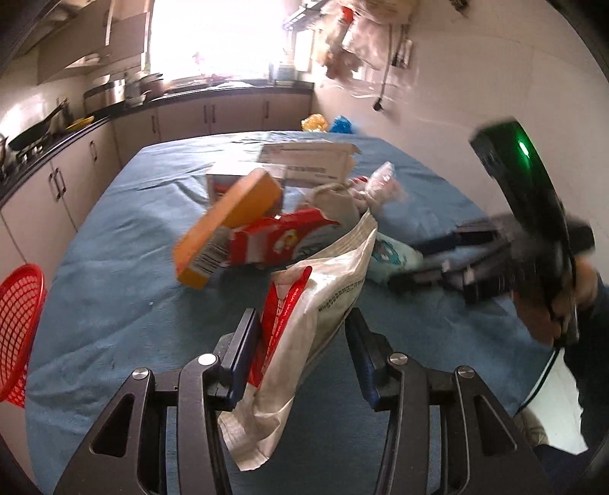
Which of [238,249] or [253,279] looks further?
[253,279]

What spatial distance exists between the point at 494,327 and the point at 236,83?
187.7 cm

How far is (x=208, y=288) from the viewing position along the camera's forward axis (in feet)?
0.597

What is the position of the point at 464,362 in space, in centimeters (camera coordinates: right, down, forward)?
(13.3, 9.1, 14.3)

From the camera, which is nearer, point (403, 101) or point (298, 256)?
point (298, 256)

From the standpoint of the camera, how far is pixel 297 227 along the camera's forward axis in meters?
0.175

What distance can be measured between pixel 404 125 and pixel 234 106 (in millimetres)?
1138

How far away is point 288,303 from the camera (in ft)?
0.303

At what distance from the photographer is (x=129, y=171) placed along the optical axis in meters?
0.347

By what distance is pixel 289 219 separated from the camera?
0.561 ft

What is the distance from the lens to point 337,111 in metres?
1.107

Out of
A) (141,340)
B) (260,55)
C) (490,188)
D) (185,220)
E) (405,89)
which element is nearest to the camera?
(141,340)

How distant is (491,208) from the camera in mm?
445

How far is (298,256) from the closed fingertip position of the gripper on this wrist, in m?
0.082

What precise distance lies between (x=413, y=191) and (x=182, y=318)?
0.395 metres

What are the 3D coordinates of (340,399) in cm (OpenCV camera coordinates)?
(2.4, 9.3, 12.6)

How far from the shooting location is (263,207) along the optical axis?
0.528 ft

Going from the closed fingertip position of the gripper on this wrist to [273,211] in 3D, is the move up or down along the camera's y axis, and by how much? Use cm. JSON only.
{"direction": "up", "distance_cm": 6.5}

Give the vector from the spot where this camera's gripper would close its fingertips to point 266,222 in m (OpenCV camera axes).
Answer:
(-0.025, -0.056, 0.030)

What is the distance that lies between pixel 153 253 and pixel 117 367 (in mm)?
121

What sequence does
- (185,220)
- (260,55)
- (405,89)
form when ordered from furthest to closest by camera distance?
(260,55) > (405,89) > (185,220)

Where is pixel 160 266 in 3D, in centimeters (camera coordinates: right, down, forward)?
(-13.5, 1.3, 19.1)

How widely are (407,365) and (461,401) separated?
0.082 feet

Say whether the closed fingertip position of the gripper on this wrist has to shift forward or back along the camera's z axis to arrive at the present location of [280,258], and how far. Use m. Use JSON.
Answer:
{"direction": "forward", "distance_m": 0.059}

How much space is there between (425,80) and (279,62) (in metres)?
1.487

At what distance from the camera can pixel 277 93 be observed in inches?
51.38
